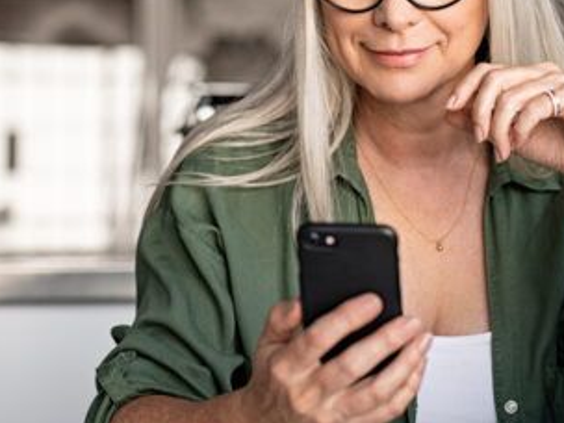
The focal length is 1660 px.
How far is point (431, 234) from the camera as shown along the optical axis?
194cm

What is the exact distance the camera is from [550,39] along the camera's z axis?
74.4 inches

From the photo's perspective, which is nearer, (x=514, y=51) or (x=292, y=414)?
(x=292, y=414)

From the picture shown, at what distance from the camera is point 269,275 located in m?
1.82

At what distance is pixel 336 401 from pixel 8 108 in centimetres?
840

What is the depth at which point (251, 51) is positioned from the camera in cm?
970

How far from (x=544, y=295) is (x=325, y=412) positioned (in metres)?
0.62

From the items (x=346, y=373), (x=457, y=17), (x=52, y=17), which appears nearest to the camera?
(x=346, y=373)

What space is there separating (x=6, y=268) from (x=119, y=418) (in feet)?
4.51

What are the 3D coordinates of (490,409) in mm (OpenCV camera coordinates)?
(229, 217, 1850)

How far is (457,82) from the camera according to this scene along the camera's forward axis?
189cm

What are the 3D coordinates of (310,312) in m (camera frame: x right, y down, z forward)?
(0.02, 0.08, 1.30)

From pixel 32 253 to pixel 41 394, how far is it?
6596mm

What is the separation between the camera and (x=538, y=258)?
1890mm

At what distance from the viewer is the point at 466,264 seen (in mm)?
1918

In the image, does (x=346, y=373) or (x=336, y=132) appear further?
(x=336, y=132)

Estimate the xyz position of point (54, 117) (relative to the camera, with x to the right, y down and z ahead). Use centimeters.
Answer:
(-132, -54, 962)

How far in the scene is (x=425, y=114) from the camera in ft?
6.31

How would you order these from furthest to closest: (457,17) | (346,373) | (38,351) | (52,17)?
1. (52,17)
2. (38,351)
3. (457,17)
4. (346,373)

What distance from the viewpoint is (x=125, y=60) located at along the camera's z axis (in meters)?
9.64

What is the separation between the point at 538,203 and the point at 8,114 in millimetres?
7852

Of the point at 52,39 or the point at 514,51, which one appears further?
the point at 52,39

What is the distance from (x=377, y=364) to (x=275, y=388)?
4.1 inches
